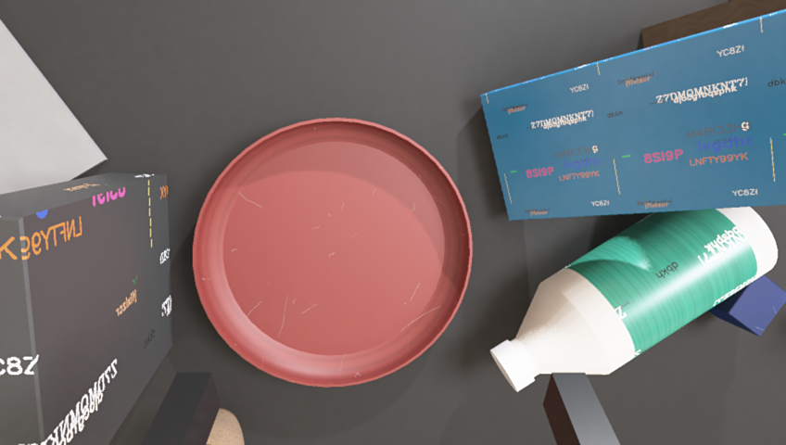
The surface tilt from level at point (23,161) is 0 deg.
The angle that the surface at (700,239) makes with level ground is 42 deg.
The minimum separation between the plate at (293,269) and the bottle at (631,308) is 3.3 centimeters.
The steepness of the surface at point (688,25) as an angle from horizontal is 90 deg.
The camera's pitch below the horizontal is 75 deg.
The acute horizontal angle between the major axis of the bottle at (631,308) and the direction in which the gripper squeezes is 30 deg.
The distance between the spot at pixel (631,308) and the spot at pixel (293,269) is 20.7 centimeters.
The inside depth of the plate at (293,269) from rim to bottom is 1.6 centimeters.
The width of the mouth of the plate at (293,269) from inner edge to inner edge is 16.7 centimeters.
